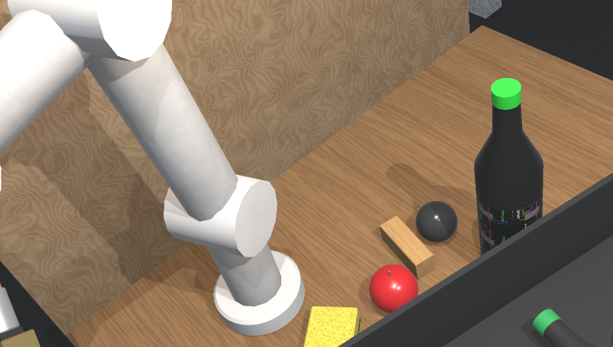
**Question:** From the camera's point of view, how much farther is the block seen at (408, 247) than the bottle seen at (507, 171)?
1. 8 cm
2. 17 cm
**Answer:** 2

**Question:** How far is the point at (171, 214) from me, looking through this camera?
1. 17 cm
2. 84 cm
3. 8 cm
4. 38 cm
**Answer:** 2

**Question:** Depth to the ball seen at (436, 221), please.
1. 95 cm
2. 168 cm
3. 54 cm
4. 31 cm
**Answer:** 1

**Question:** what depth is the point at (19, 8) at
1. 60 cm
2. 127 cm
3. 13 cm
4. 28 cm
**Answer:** 1

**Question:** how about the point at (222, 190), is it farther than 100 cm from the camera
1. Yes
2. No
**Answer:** 2

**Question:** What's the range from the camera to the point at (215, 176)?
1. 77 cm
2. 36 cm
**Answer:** 1

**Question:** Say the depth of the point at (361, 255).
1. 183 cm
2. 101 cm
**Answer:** 2

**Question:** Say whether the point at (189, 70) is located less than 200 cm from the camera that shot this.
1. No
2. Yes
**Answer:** 2

